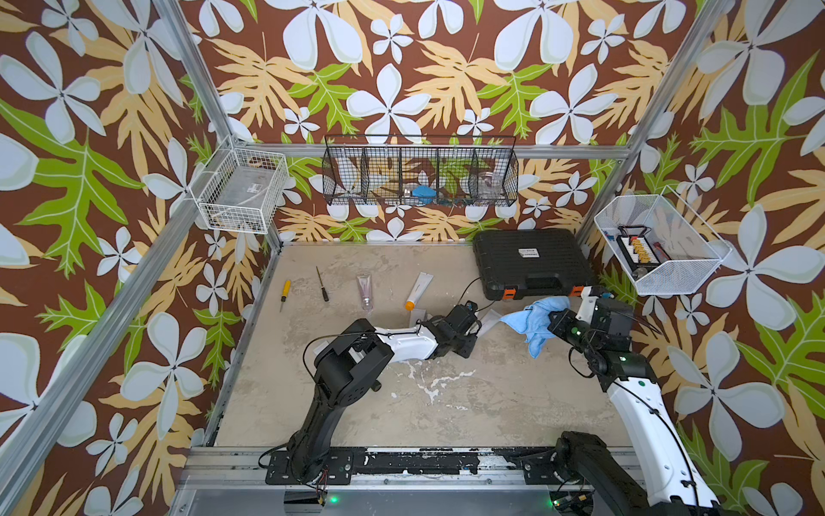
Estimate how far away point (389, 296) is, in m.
1.077
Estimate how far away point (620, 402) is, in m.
0.519
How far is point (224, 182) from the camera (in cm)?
87.6
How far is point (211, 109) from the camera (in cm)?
84.0
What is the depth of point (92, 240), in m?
0.531
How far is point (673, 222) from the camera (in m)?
0.800
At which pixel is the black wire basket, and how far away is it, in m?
(365, 170), 0.994 m
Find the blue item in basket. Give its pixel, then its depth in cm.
(425, 193), 96.3 cm
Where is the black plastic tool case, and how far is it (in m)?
(517, 263), 1.102 m
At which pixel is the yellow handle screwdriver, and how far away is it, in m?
(287, 285), 1.095 m
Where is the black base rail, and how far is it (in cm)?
(538, 465), 75.7 cm
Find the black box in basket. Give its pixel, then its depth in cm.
(635, 248), 84.6 cm
